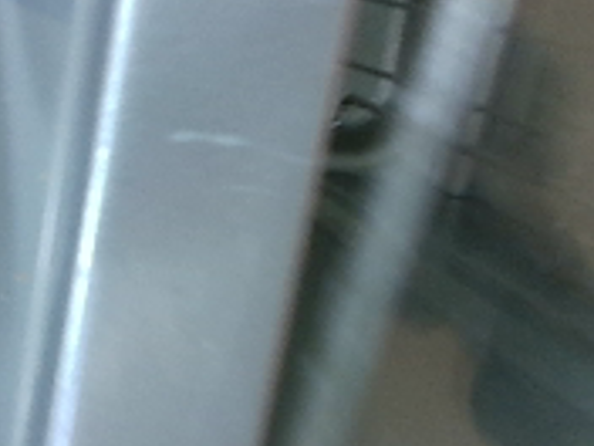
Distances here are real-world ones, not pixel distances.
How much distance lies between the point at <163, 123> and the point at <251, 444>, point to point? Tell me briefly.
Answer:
Roughly 37 millimeters.
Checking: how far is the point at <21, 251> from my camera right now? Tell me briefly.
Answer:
Roughly 129 millimeters.
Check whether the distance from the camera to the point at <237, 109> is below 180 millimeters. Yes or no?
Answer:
Yes
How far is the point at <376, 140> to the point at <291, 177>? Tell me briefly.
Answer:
approx 233 millimeters
